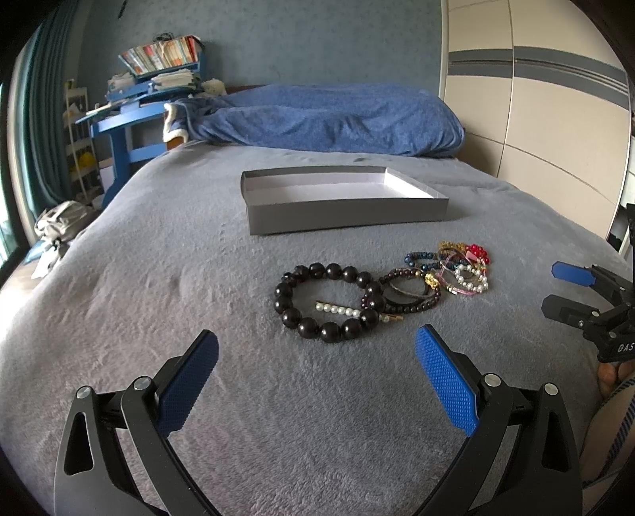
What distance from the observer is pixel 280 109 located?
92.5 centimetres

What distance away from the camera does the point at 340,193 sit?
1.344 ft

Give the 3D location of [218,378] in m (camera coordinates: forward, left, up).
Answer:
(0.128, 0.060, -0.070)

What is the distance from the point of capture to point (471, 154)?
1.442 metres

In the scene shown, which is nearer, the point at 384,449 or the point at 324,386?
the point at 384,449

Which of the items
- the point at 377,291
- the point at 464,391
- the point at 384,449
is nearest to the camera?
the point at 464,391

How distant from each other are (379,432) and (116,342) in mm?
191

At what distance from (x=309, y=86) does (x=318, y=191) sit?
3.413ft

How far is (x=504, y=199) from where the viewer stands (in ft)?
1.721

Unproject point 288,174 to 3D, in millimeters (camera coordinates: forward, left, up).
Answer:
(422, 52, 159)

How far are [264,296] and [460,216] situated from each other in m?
0.360

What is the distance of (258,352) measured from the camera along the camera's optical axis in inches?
5.80

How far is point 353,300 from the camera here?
194 mm

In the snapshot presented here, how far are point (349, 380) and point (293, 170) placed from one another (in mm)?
379

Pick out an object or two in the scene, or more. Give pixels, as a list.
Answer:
- black bead bracelet (329, 302)
- blue desk (127, 118)

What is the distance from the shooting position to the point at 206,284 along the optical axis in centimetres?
20.1

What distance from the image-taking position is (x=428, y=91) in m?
0.989
